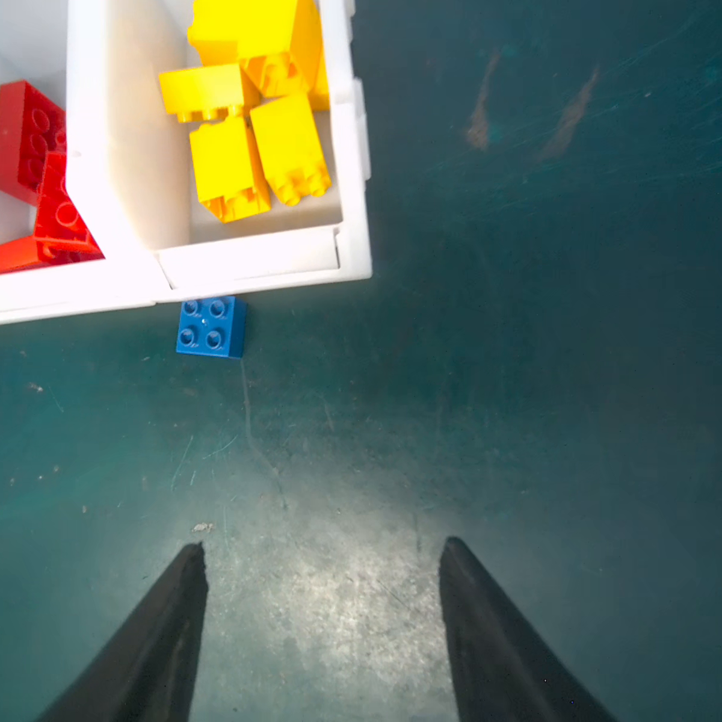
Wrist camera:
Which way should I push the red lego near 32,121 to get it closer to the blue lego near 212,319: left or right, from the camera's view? right
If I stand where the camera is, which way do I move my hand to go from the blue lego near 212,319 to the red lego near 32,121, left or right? left
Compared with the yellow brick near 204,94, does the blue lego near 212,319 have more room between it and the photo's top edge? yes
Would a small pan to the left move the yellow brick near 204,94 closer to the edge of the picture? no
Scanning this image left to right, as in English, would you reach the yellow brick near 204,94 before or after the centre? before
